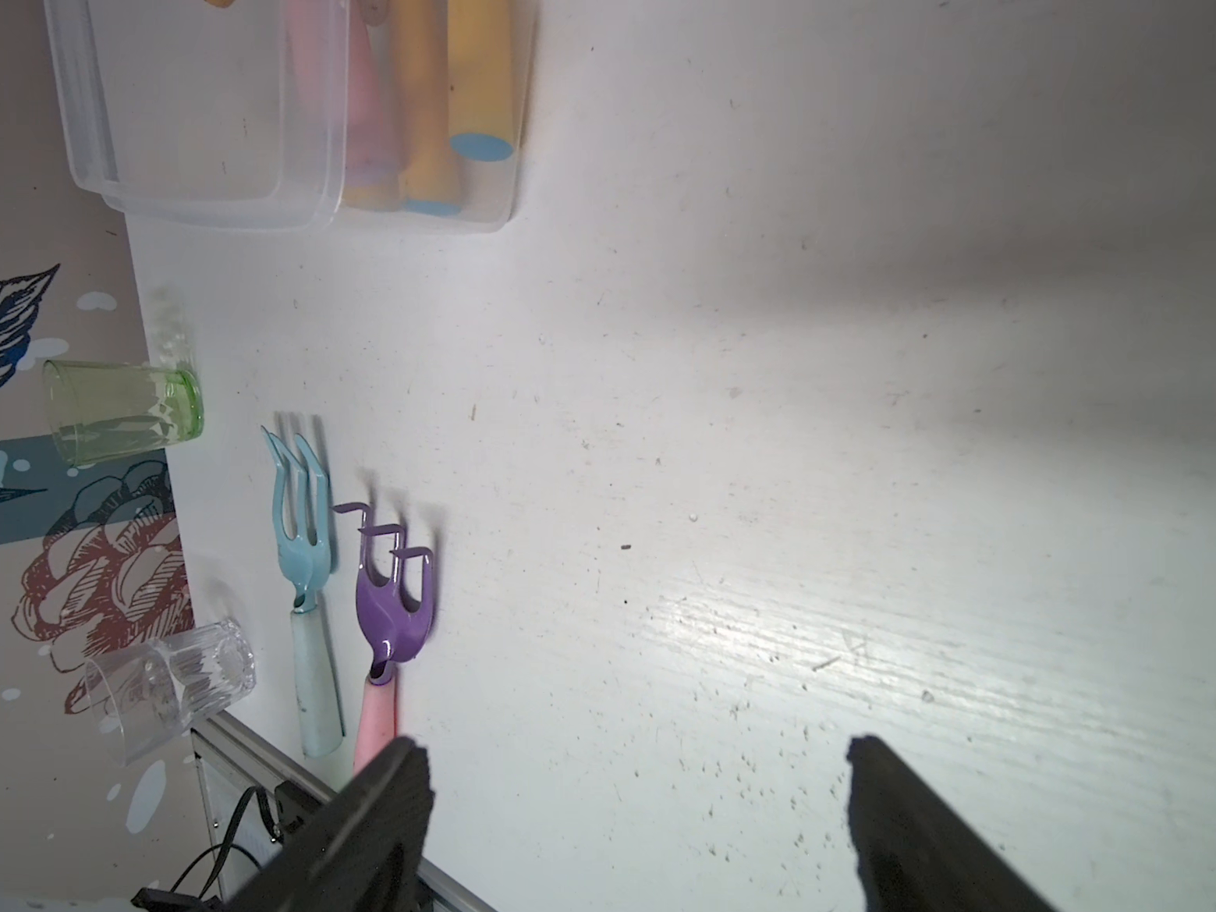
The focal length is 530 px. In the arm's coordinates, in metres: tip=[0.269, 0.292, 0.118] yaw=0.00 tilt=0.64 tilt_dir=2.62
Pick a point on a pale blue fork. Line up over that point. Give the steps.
Pale blue fork: pixel (303, 554)
Going straight down, the gripper lands at: (797, 574)
Gap right in the picture ≈ -0.329 m
Gap up in the picture ≈ -0.051 m, ignoring height (the point only appears above the landing spot because of the viewpoint)
Picture right, in the arm's axes = (cos(yaw), sin(yaw)) = (cos(0.00), sin(0.00)) = (1.000, 0.000)
Picture up, in the arm's axes = (-sin(yaw), cos(yaw)) = (0.000, 1.000)
Move = gap right × picture right + gap up × picture up = -0.329 × (1.000, 0.000) + (-0.051) × (0.000, 1.000) = (-0.329, -0.051) m
Goal = tip + move = (0.269, 0.292) + (-0.329, -0.051) = (-0.060, 0.241) m
Length of the move = √((-0.329)² + (-0.051)²) = 0.333 m
Already lined up (within 0.02 m)? 0.333 ≥ 0.02, so no
